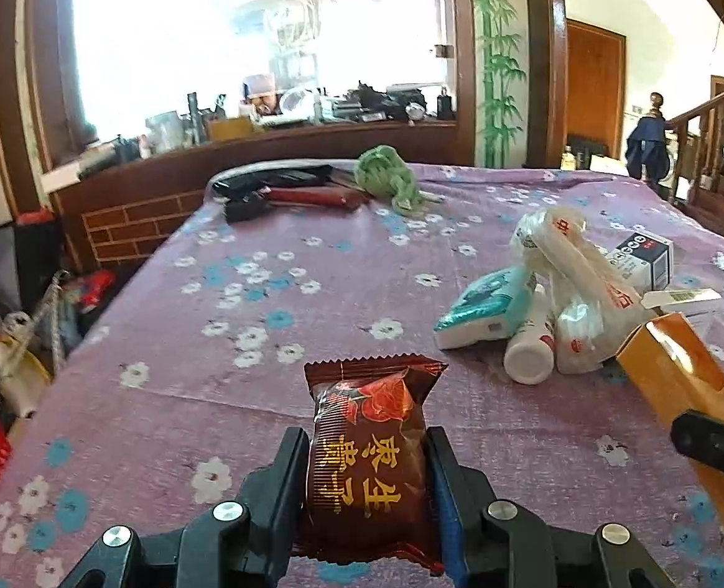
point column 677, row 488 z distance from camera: 12.9 cm
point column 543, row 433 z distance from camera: 17.8 cm
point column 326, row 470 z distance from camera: 9.0 cm
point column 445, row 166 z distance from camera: 63.7 cm
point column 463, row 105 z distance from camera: 83.5 cm
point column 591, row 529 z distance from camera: 12.4 cm
